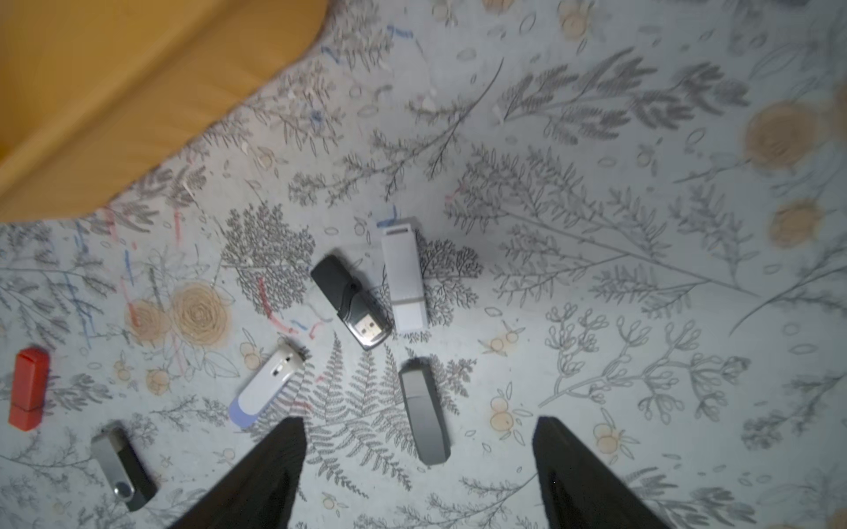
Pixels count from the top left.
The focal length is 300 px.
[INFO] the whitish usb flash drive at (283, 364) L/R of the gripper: Left
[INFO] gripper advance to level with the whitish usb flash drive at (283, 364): 6.9 cm
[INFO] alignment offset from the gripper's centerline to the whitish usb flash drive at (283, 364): Left: 8.2 cm and down: 4.1 cm
